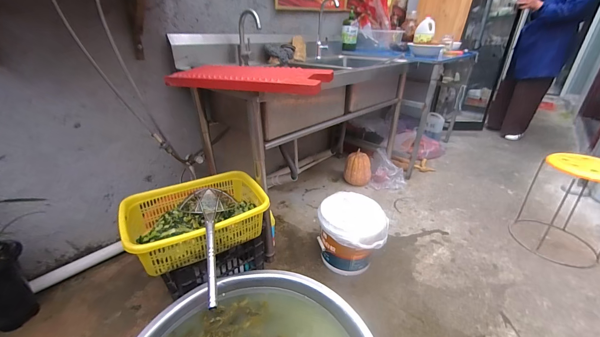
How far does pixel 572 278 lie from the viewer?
1.090 metres

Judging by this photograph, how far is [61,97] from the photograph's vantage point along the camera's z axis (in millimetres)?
943

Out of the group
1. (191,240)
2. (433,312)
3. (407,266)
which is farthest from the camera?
(407,266)

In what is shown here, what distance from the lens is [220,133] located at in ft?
4.142

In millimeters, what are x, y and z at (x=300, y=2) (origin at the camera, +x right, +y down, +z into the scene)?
(3, -945, 1503)

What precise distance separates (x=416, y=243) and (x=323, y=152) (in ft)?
3.247

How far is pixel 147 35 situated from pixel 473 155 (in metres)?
2.343

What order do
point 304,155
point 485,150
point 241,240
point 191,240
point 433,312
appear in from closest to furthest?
point 191,240
point 241,240
point 433,312
point 304,155
point 485,150

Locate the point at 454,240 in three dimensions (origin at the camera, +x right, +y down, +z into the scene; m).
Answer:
(0.753, 0.352, 1.287)

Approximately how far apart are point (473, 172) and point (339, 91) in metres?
1.338

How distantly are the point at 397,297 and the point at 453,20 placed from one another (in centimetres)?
216.0

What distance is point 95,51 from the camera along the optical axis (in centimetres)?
82.6

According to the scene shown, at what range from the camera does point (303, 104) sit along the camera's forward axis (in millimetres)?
1039

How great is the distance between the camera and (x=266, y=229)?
106.3cm

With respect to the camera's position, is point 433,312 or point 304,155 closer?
point 433,312

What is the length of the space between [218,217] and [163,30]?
0.798 m

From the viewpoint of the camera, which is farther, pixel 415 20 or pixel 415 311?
pixel 415 20

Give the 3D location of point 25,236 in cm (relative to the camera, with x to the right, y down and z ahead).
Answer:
(-96.4, 23.8, 92.9)

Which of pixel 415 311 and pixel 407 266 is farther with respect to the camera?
pixel 407 266

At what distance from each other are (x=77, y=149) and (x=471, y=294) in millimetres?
1614

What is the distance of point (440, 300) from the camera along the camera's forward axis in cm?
100.9

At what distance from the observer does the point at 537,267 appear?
1.143 meters

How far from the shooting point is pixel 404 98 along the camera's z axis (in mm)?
1619
